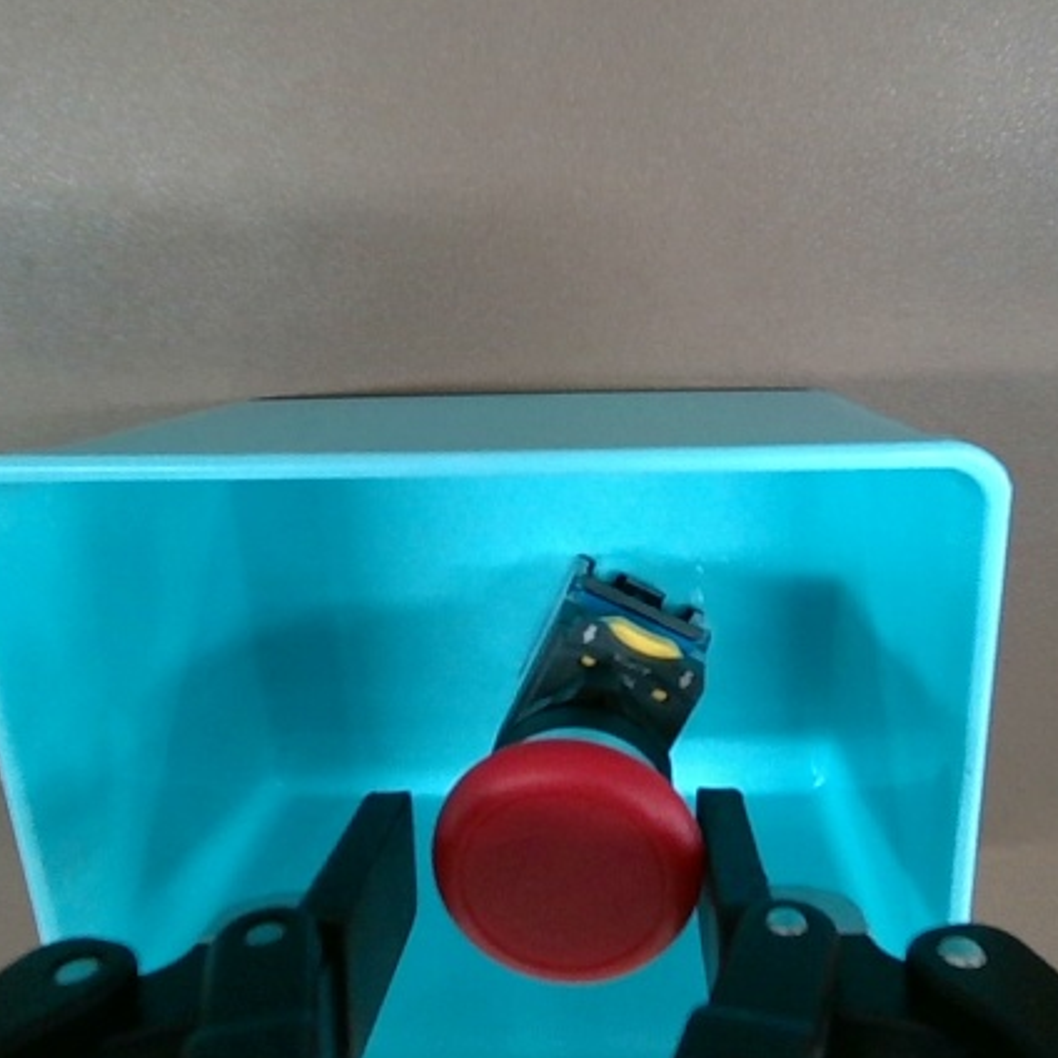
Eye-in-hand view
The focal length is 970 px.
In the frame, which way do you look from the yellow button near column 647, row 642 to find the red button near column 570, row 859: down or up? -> Down.
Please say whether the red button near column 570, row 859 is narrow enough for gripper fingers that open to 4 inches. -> Yes.
